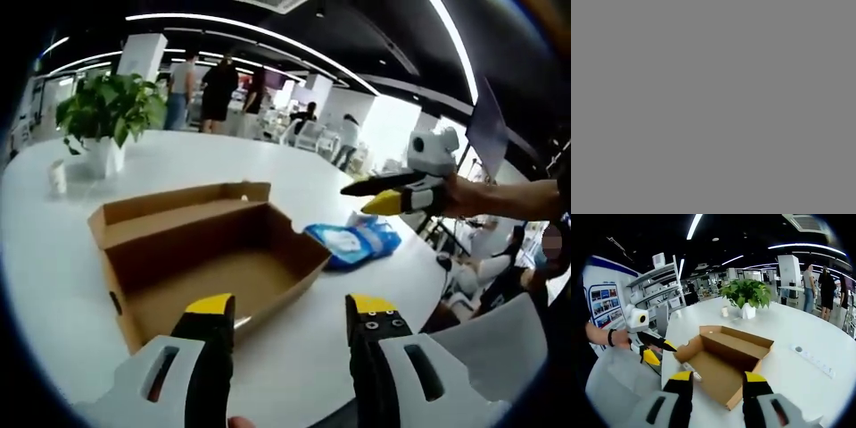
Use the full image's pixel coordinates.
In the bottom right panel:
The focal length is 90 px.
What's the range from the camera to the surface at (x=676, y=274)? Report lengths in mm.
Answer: 1820
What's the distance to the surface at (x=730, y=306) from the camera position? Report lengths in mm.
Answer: 1075
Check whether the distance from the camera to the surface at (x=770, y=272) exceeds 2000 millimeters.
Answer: yes
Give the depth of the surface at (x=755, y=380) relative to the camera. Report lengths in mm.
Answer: 85
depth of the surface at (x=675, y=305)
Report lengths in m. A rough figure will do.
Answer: 2.10
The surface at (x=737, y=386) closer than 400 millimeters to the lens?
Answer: yes
